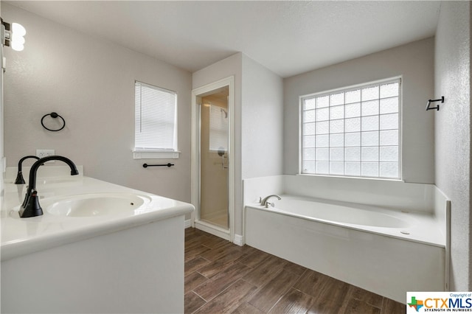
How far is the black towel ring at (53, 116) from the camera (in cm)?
185.7
